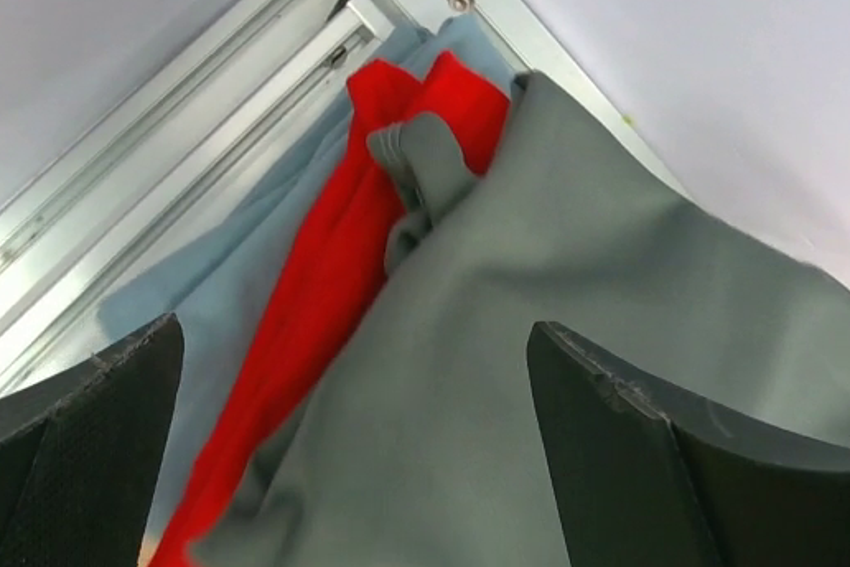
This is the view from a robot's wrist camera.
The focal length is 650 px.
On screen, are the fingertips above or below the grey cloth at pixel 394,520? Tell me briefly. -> In the 2D image, the fingertips are above the grey cloth at pixel 394,520.
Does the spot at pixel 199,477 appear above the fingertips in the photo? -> No.
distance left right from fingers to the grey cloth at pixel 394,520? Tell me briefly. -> Estimate: 0.008 m to the right.
